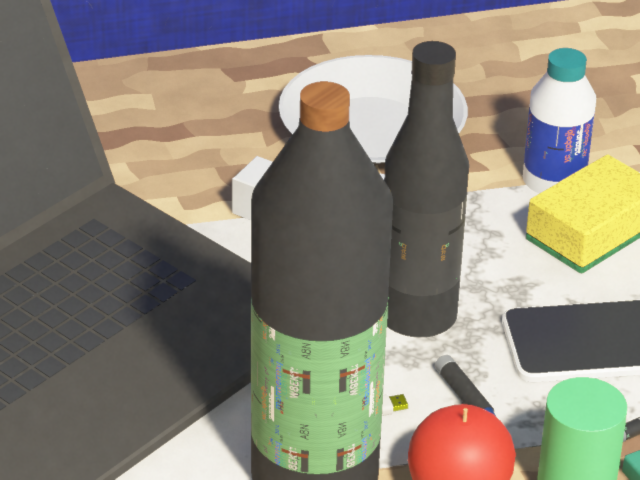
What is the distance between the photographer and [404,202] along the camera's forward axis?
1.501 m

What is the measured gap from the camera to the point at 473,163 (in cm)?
174.9

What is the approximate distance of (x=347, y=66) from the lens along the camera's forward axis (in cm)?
182.2

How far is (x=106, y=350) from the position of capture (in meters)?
1.536

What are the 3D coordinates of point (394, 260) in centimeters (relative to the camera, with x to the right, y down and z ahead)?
(5.4, 1.5, 153.8)

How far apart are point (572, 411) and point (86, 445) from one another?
0.333m

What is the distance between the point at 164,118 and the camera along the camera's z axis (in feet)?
5.874

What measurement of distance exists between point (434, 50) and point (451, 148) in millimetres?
73

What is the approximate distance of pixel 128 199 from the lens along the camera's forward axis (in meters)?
1.679

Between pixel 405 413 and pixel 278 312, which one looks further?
pixel 405 413

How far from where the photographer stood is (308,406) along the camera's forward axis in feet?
4.476

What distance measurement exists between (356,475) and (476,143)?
0.441 metres

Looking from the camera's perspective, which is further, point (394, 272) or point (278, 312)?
point (394, 272)

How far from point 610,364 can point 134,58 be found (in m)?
0.551

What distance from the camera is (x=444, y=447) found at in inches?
54.97

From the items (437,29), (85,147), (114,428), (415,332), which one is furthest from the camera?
(437,29)

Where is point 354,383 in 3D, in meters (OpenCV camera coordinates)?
(0.022, 0.092, 1.360)
